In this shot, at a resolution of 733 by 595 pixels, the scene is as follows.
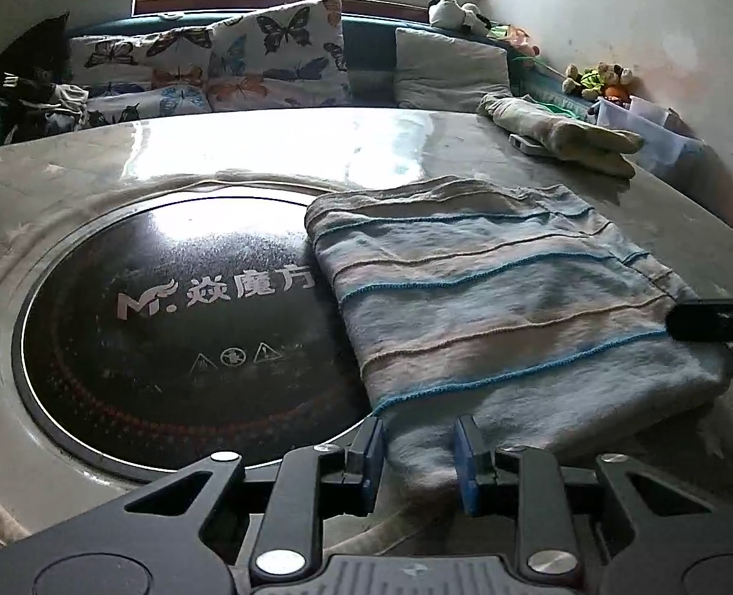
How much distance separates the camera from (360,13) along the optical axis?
2157mm

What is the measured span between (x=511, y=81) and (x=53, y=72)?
6.965 ft

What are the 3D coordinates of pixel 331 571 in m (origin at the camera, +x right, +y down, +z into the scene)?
(-0.006, 0.040, 0.060)

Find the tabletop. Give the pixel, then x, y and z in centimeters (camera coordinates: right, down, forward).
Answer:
(477, 151), at (12.2, -16.7, 49.9)

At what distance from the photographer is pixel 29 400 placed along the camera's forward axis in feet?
0.555

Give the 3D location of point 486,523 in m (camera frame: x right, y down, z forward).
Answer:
(0.042, 0.083, 0.152)

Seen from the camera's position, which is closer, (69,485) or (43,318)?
(69,485)

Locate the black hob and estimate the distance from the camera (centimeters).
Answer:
[177, 326], 22.2 centimeters

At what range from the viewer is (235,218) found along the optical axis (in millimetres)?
313

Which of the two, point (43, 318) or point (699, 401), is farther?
point (43, 318)

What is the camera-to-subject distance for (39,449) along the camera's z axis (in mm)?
152

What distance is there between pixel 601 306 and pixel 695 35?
6.676 feet

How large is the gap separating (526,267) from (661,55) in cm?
208.7

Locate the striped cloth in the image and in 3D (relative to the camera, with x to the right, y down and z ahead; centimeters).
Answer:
(489, 308), at (5.8, 0.5, 21.5)

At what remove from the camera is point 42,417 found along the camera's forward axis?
16.4cm

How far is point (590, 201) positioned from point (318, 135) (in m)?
0.291

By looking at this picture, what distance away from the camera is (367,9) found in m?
2.170

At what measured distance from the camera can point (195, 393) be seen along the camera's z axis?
7.52 inches

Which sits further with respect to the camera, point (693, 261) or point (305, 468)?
point (693, 261)

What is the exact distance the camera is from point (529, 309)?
21.4cm
